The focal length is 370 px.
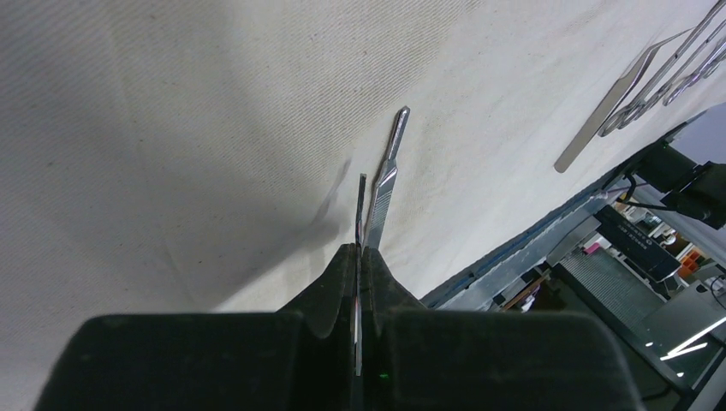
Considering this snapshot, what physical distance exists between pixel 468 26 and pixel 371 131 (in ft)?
0.13

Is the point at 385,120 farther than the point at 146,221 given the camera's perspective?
Yes

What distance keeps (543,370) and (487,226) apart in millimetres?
288

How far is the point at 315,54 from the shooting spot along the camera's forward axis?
0.08m

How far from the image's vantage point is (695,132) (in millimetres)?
792

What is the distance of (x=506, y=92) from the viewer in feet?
0.48

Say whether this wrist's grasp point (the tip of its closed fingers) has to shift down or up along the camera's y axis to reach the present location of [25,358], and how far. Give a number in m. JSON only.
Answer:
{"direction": "down", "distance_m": 0.021}

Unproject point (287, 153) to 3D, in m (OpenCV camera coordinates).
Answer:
(-0.020, -0.014, 0.097)

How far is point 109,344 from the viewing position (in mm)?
32

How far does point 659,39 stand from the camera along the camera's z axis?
217mm

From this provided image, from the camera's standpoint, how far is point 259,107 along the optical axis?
0.267 feet

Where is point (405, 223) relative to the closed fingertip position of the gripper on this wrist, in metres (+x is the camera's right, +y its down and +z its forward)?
(0.023, -0.010, 0.033)

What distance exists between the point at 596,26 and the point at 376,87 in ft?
0.37

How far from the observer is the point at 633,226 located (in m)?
0.90

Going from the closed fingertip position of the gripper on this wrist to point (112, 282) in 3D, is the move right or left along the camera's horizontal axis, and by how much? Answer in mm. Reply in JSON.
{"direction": "left", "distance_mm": 62}

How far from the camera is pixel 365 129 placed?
106mm

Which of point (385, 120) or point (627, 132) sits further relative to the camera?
point (627, 132)

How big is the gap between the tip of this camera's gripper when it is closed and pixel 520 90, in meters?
0.10

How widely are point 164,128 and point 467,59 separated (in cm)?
8.8

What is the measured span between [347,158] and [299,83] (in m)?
0.03

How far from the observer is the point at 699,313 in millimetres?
1054

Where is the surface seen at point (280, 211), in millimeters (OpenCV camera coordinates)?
(-25, 1, 114)

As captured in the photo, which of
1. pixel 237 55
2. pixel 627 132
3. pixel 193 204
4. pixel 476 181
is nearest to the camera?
pixel 237 55

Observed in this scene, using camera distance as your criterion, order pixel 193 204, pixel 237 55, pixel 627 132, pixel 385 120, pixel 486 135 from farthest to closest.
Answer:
1. pixel 627 132
2. pixel 486 135
3. pixel 385 120
4. pixel 193 204
5. pixel 237 55

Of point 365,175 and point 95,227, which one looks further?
point 365,175

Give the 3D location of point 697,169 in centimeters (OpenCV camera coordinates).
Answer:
(51.1, -5.8, 55.8)

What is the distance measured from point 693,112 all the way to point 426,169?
68.0 centimetres
